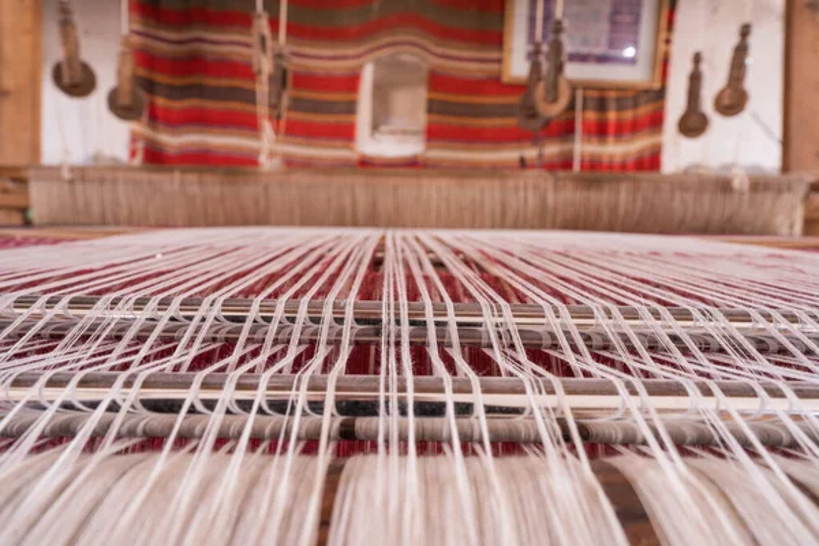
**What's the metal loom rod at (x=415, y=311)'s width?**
To grasp the metal loom rod at (x=415, y=311), the gripper must open about 1.6 cm.

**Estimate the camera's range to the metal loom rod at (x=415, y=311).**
In camera coordinates, the metal loom rod at (x=415, y=311) has a depth of 57.3 cm.

